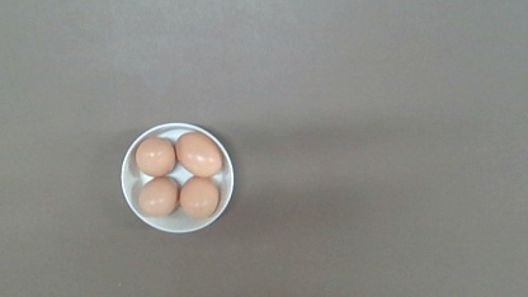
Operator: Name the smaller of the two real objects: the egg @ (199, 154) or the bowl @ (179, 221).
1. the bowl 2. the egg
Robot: 2
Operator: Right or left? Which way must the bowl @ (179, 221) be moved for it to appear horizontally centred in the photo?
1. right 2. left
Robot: 1
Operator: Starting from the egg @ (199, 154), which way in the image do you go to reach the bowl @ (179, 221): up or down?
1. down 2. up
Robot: 1
